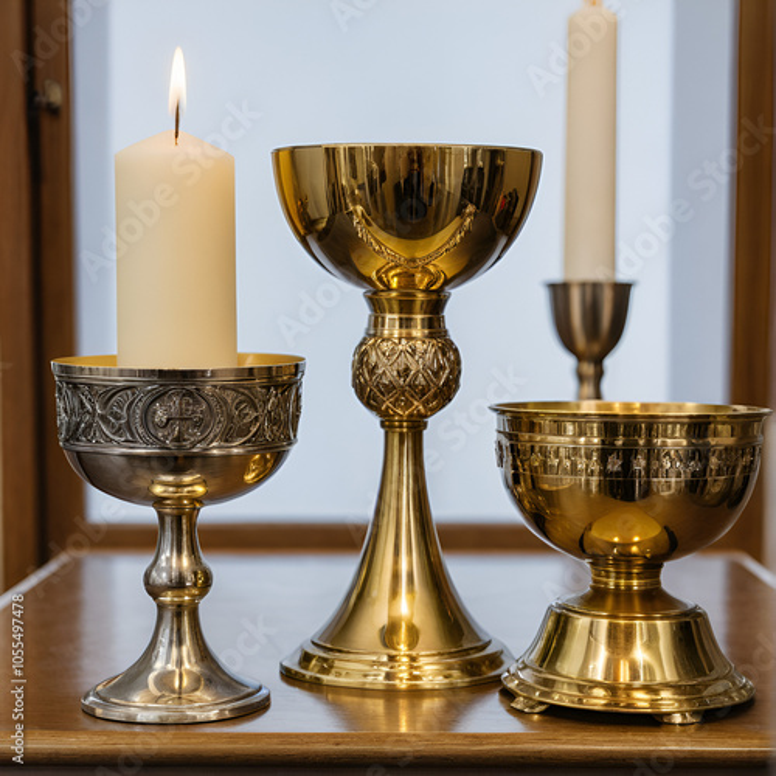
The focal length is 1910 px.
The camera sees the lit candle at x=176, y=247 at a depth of eighty centimetres.
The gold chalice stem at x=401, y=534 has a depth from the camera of ninety-one centimetres.
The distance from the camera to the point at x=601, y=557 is eighty-five centimetres.
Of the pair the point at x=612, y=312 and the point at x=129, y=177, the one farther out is the point at x=612, y=312.
